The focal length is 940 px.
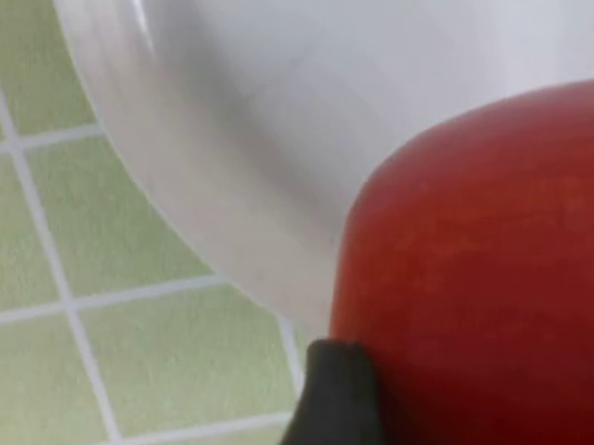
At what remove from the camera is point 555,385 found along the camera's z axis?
0.09 metres

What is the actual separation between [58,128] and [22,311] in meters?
0.05

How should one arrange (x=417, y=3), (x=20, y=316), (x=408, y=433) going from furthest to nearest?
1. (x=20, y=316)
2. (x=417, y=3)
3. (x=408, y=433)

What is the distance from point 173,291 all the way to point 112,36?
0.204ft

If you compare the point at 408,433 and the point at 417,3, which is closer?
the point at 408,433

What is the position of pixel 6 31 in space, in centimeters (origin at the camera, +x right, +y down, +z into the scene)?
(-5.9, -3.9, 19.2)

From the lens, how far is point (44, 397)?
0.735ft

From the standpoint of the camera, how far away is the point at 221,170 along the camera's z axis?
192 mm

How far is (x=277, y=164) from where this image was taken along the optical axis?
19.8cm

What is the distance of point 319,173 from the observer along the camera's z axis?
20.0 cm

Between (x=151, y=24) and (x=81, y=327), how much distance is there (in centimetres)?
7.4

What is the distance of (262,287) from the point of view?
0.635ft

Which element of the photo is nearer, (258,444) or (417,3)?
(417,3)

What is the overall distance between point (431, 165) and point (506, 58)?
88 millimetres

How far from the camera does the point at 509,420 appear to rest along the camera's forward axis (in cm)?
9.4

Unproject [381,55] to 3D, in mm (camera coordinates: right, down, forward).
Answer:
(17, -34, 191)

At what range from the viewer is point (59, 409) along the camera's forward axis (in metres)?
0.23

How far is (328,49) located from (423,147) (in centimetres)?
8.0

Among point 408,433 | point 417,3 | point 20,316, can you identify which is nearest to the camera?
point 408,433

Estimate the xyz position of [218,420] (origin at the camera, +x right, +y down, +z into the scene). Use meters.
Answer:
(-0.019, 0.048, 0.225)

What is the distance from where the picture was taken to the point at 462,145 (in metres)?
0.11

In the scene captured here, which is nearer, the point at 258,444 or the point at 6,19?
the point at 6,19
